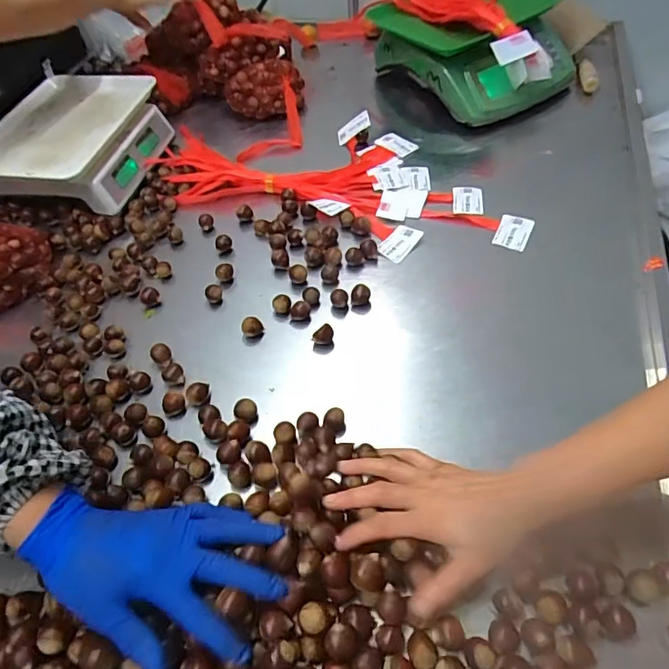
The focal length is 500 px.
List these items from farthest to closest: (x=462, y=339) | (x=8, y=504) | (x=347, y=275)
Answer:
(x=347, y=275), (x=462, y=339), (x=8, y=504)

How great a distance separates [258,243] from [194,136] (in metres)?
0.281

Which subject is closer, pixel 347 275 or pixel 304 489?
pixel 304 489

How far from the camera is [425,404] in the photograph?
517 millimetres

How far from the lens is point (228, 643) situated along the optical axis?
0.351 m

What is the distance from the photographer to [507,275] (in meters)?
0.623

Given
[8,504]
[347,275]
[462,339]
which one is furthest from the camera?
[347,275]

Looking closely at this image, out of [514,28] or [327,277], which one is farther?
[514,28]

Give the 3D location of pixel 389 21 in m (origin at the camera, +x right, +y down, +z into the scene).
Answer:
(0.087, -0.496, 0.804)

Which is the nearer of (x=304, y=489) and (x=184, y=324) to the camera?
(x=304, y=489)

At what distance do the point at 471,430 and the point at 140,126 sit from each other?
24.95 inches

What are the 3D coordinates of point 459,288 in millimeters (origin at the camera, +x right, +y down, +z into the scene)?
(152, -56, 616)

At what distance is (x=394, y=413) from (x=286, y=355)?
0.147 metres

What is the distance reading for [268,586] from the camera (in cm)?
36.8

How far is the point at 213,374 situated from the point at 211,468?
0.113m

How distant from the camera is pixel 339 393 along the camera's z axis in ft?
1.738

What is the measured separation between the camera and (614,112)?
82.5 cm

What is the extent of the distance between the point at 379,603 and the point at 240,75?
2.559 feet

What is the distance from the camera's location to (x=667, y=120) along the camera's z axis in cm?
103.6

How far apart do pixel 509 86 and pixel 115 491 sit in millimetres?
774

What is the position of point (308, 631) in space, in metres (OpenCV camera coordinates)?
(-0.019, 0.216, 0.361)

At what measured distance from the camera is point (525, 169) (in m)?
0.814

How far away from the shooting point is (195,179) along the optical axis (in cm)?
73.1
